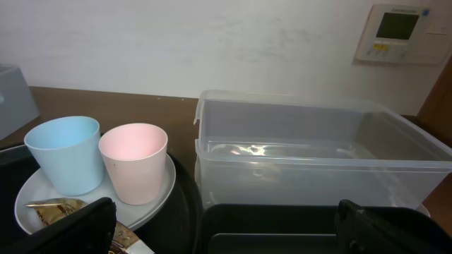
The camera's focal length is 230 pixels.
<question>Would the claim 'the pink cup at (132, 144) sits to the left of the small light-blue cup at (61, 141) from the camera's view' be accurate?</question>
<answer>No.</answer>
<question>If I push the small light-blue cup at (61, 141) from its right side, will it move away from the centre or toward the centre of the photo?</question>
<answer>Away from the centre.</answer>
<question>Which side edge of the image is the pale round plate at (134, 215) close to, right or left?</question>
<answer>Left.</answer>
